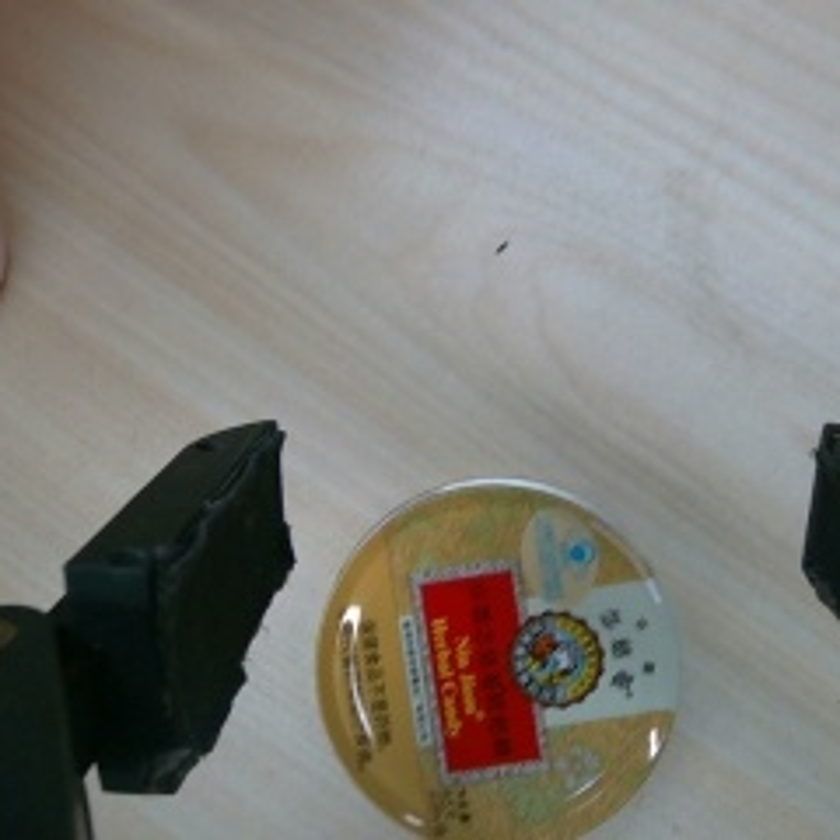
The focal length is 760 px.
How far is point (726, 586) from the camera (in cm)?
16.6
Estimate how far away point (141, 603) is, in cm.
6.6
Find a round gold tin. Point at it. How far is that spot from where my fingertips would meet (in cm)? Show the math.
Where the fingertips would meet: pixel (538, 463), depth ≈ 11.2 cm
Round gold tin: pixel (505, 652), depth ≈ 14.2 cm
Ahead = object depth − fingertip depth = 14.2 − 11.2 = 3.0 cm
Right of the fingertips ≈ -0.4 cm
Down from the fingertips ≈ 3.7 cm
Total distance = √(ahead² + right² + down²) = √(3.0² + (-0.4)² + 3.7²) = 4.8 cm
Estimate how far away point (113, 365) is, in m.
0.174
